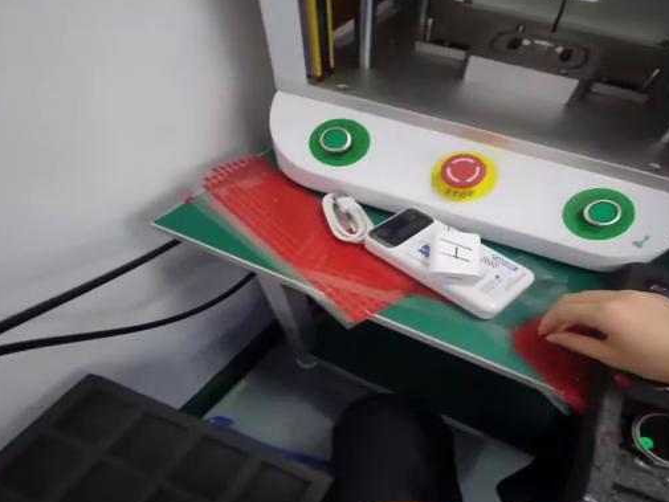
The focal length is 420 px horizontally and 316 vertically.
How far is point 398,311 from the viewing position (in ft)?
1.13

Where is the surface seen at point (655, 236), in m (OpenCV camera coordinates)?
(0.274, -0.017, 0.329)

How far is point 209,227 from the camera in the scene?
0.42m

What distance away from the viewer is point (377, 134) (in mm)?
402

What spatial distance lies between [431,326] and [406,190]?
0.17 m

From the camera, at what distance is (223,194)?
17.79 inches

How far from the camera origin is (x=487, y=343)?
32.0 centimetres

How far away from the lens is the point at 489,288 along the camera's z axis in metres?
0.33

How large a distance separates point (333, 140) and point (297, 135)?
0.05 meters

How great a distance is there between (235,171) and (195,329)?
36.9 cm

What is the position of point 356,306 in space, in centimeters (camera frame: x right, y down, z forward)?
(2.0, 6.2, 35.0)

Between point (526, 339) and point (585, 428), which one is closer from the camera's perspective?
point (585, 428)

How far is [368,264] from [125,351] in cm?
40.6

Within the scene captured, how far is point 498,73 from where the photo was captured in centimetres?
39.5

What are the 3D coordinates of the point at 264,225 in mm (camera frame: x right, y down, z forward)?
(-63, -30, 420)

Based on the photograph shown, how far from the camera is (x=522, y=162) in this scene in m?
0.36

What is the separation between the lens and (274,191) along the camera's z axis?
1.475 feet

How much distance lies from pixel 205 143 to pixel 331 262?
21.1 centimetres

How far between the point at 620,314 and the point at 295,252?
26.8 centimetres
